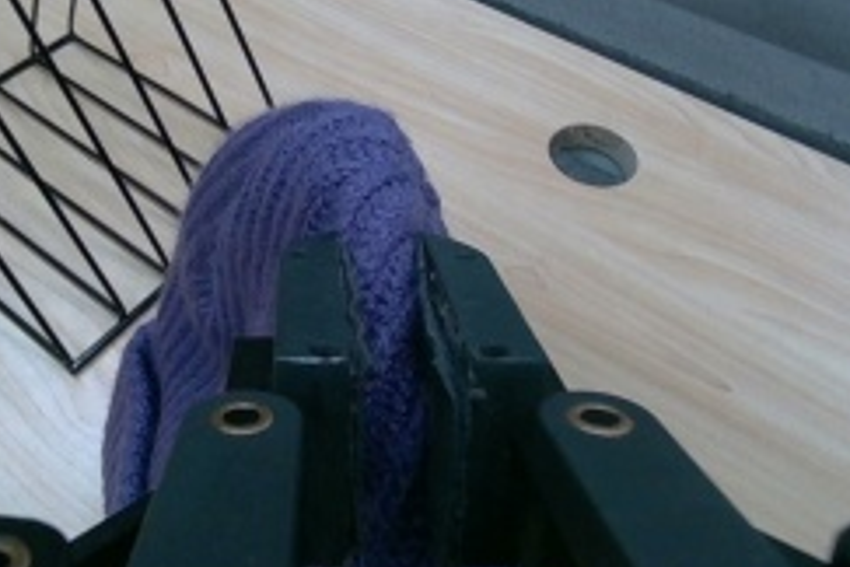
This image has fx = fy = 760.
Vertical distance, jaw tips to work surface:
8.3 in
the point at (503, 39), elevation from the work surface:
0.0 in
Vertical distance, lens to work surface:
11.9 in
